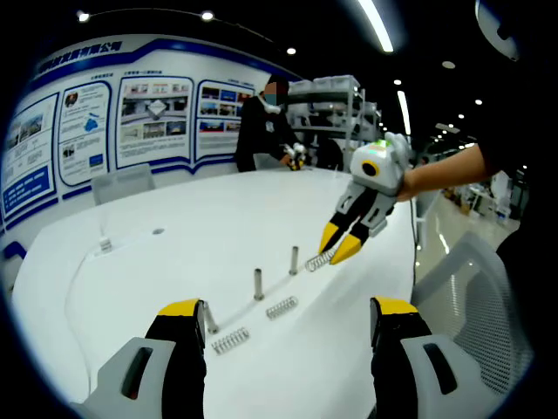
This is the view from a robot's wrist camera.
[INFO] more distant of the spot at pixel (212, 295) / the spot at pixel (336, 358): The spot at pixel (212, 295).
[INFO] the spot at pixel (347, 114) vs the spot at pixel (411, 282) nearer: The spot at pixel (411, 282).
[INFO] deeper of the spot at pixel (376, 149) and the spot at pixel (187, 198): The spot at pixel (187, 198).
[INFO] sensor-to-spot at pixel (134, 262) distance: 11.9 inches.
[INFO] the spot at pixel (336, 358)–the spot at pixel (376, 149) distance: 10.9 inches.
